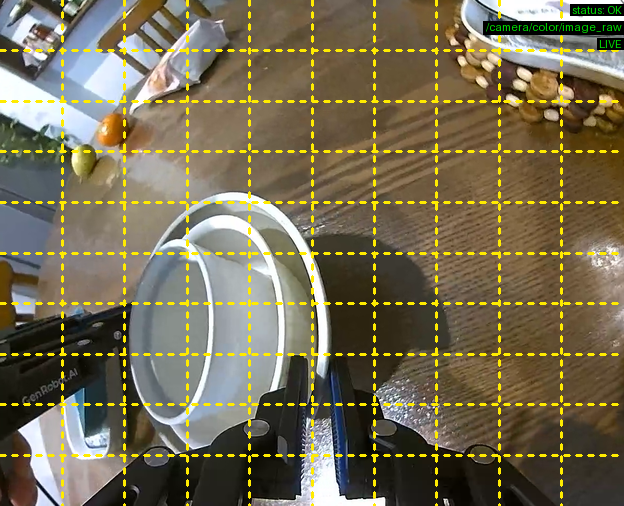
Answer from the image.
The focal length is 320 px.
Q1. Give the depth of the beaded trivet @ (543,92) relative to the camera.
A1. 12.8 cm

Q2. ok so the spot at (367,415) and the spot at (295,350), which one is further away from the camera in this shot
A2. the spot at (295,350)

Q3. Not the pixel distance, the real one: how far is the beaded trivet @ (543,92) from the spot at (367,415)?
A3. 18.3 cm

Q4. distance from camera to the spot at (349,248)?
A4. 18.9 cm

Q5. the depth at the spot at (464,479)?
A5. 5.8 cm

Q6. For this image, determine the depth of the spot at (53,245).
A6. 57.0 cm

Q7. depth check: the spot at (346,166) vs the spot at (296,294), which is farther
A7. the spot at (346,166)

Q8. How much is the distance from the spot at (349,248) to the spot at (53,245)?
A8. 72.7 cm

